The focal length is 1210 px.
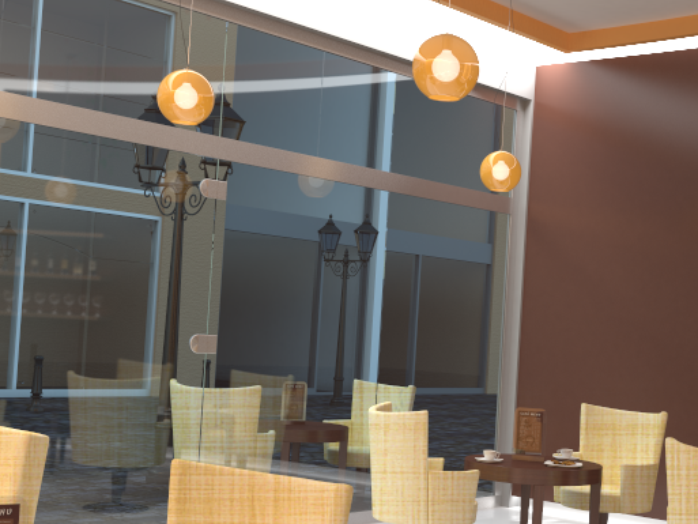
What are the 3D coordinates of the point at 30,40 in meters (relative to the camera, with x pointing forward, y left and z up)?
(7.03, 1.76, 1.23)

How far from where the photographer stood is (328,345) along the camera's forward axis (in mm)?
8712

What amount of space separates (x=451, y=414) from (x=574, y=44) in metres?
3.21

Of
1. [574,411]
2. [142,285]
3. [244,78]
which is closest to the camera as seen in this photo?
[142,285]

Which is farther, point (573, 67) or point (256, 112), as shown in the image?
point (573, 67)

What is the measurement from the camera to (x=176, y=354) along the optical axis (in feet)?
25.4

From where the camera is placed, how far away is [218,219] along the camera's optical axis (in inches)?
314

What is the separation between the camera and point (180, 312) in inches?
306

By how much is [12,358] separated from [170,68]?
2042mm

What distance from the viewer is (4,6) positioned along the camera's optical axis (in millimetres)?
6915

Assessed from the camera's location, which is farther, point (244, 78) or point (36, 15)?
point (244, 78)

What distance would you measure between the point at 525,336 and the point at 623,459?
212 centimetres

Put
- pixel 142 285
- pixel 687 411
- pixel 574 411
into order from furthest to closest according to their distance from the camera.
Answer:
pixel 574 411 > pixel 687 411 > pixel 142 285

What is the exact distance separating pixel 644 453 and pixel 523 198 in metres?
2.92

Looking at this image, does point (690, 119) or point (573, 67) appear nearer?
point (690, 119)

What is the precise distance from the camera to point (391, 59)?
9.15 meters

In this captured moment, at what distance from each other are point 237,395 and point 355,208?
66.6 inches

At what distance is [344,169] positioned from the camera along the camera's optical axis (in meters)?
8.80

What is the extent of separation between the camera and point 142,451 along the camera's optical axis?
7.57 metres

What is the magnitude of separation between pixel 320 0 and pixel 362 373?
2.69 meters

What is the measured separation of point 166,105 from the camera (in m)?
6.50

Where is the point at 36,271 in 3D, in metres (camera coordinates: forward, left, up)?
(7.05, 1.75, -0.06)

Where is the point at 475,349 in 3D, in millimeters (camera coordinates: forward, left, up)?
(9935, -1046, -721)
